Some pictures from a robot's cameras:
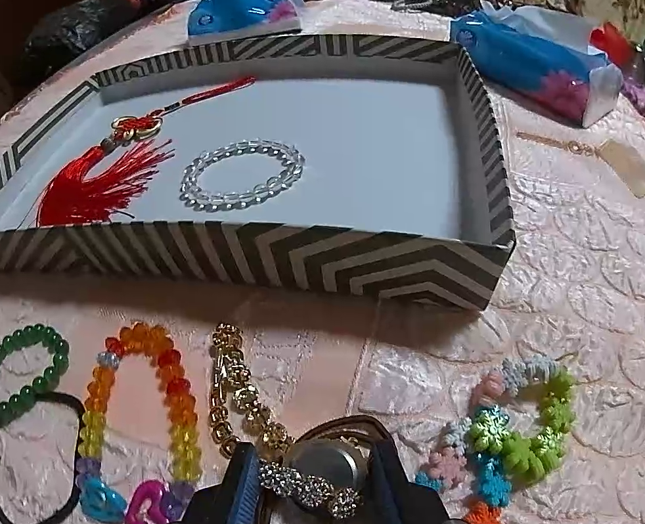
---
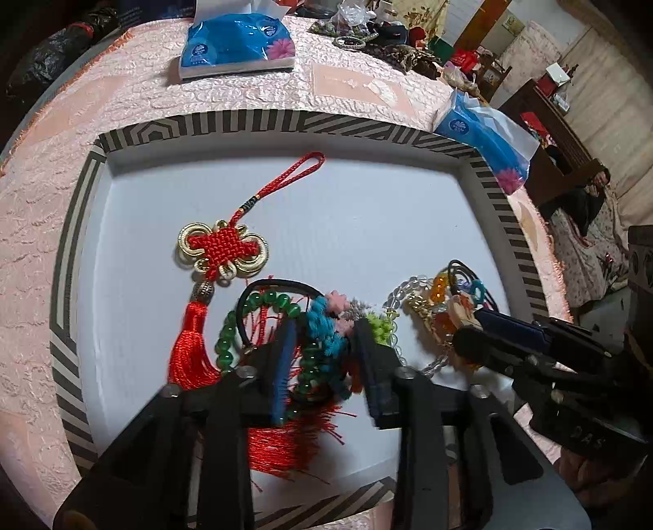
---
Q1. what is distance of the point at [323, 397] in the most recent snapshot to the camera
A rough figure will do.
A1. 12 centimeters

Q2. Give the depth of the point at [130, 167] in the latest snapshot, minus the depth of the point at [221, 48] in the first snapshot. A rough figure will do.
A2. -17 centimeters

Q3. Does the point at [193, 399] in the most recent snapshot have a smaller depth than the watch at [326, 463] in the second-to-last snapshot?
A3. yes

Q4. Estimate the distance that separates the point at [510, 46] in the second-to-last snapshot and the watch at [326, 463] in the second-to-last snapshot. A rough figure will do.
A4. 32 centimeters

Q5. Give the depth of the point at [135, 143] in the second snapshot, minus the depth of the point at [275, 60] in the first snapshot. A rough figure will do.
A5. -18 centimeters

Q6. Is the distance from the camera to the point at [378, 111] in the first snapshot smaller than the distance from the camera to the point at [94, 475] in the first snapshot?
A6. no

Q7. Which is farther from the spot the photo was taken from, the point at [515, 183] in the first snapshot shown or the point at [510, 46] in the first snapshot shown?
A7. the point at [510, 46] in the first snapshot shown

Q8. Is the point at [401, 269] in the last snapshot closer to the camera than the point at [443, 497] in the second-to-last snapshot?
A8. no

